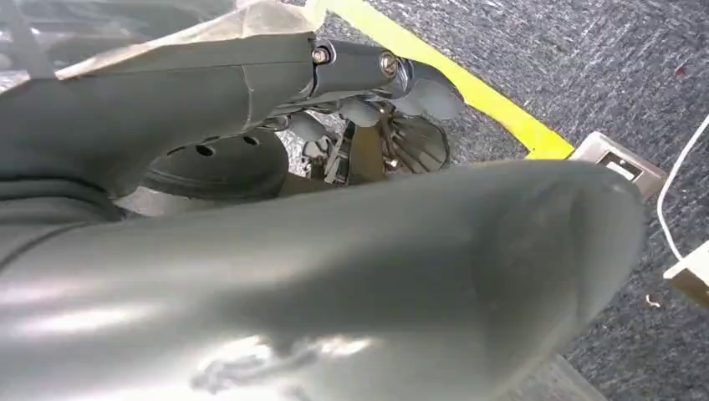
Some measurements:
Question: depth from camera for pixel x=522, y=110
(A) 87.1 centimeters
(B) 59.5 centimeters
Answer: B

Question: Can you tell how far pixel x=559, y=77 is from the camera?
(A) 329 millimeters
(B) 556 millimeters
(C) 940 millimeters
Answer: B

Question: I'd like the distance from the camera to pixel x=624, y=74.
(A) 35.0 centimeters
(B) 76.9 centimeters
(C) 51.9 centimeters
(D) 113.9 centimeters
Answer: C

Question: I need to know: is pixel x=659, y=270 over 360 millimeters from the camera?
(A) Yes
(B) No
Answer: A

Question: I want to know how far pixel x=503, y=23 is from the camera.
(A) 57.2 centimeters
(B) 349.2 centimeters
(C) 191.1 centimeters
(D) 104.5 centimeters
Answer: A

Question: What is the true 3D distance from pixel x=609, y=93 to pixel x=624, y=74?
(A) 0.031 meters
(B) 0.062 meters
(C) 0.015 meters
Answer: A

